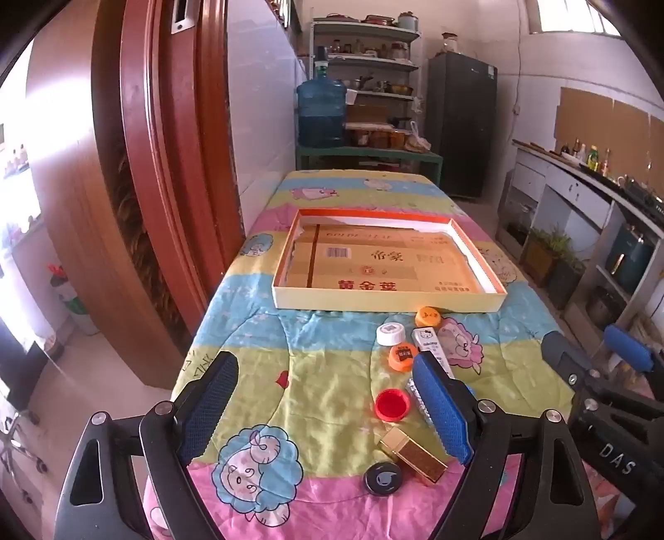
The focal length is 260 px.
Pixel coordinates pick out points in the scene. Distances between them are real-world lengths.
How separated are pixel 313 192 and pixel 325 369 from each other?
1.695ft

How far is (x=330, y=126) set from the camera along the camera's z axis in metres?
1.18

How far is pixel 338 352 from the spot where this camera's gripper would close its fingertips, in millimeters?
130

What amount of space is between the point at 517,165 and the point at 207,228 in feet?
5.98

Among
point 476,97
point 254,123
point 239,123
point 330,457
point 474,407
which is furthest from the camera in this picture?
point 476,97

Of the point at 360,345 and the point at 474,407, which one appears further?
the point at 360,345

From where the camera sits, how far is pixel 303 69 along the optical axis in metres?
1.25

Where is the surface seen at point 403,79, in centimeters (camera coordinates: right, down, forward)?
(77.5, -209.2, 189.6)

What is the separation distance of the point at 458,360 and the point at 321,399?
0.496 feet

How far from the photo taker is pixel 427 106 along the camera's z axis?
6.181 feet

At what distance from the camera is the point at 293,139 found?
1090 mm

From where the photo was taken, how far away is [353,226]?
472mm

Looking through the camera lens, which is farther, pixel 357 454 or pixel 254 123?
pixel 254 123

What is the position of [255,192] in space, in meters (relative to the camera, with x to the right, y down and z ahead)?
(-0.153, -0.196, 0.504)

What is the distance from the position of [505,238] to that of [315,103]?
151.9 cm

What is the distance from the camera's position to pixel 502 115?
65.31 inches

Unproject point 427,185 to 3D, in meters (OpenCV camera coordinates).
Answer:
(0.329, -0.329, 0.755)

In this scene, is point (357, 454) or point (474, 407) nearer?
point (474, 407)

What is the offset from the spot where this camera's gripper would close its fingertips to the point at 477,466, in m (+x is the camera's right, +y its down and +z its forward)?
(0.039, 0.012, -0.086)

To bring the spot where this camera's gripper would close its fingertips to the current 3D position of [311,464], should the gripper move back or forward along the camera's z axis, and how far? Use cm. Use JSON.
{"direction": "forward", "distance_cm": 3.7}

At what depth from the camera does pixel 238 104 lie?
34.4 centimetres

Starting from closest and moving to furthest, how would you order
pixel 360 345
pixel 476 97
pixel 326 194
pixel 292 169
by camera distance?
pixel 360 345, pixel 326 194, pixel 292 169, pixel 476 97

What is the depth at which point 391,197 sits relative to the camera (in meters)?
0.63

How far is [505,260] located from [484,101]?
2.32m

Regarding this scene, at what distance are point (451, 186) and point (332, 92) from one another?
5.358 ft

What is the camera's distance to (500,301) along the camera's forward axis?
0.29 metres

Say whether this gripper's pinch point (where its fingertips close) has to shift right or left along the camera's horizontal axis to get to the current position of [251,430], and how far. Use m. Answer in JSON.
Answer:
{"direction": "left", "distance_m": 0.065}
